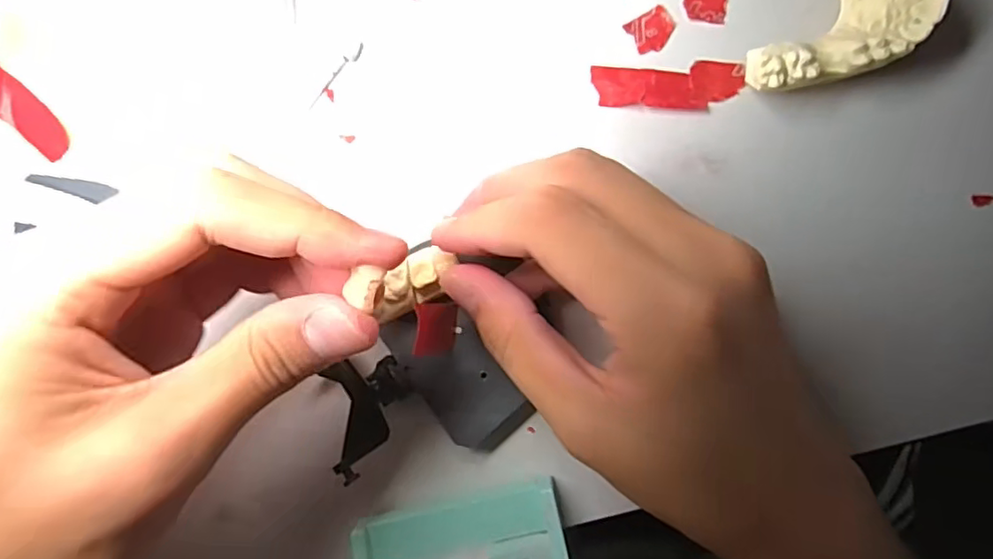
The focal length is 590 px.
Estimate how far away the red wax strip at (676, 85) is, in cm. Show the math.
Endpoints: (595, 90), (744, 84)
Physical size ≈ 5.6 cm
Apparent size = √((744 − 595)² + (90 − 84)²) = 149 px
Depth = focal length × physical size ÷ apparent size = 590 × 5.6 ÷ 149 = 22.2 cm
